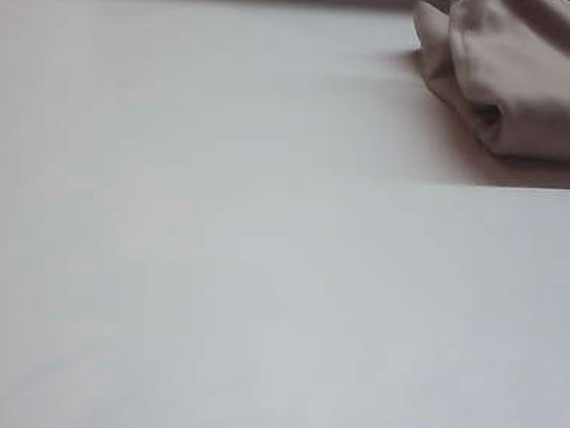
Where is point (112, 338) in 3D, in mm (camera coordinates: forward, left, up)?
(285, 72, -52)

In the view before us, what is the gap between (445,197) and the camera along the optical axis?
40.2 cm

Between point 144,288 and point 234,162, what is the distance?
4.96 inches

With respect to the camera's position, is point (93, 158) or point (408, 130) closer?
point (93, 158)

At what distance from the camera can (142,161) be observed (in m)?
0.410

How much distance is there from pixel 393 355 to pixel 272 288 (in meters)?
0.065

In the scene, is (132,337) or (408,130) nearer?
(132,337)

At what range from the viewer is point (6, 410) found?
9.81 inches

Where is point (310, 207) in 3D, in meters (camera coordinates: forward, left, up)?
(0.383, -0.014, 0.004)

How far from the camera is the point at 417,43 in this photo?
0.606 m

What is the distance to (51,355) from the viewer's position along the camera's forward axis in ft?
0.900

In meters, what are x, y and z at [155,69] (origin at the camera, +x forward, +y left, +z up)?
(0.523, 0.097, 0.108)

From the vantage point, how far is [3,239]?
336 millimetres

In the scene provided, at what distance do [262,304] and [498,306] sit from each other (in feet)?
0.361

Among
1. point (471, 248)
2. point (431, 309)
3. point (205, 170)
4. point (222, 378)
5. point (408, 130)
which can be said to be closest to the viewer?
point (222, 378)

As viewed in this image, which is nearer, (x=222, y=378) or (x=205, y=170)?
(x=222, y=378)

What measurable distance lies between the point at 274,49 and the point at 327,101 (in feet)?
0.329

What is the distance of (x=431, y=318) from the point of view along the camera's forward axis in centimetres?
31.3

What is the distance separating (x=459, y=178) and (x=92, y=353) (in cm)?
24.5

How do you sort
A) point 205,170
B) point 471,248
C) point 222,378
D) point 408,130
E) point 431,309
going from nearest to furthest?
point 222,378 < point 431,309 < point 471,248 < point 205,170 < point 408,130

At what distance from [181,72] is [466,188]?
232 millimetres

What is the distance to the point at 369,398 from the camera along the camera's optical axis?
27.0 cm

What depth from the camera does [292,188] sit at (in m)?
0.397
